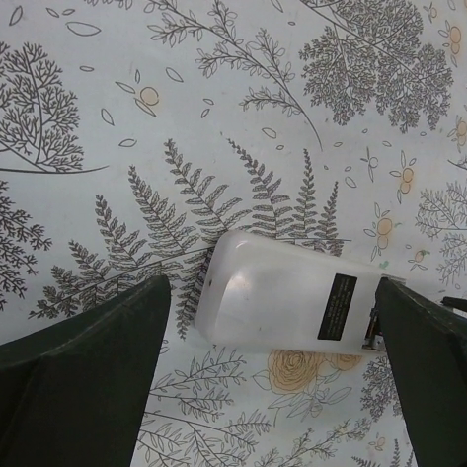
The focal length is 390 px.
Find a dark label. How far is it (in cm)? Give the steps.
Position in the image: (342, 290)
Edges: (329, 339), (346, 276)
Apparent size = √((346 − 329)² + (339 − 276)²) = 65 px
True size ≈ 3.6 cm
Depth = focal length × true size ÷ apparent size = 390 × 3.6 ÷ 65 = 21.6 cm
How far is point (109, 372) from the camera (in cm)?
9.7
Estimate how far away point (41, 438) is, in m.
0.070
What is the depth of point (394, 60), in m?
0.224
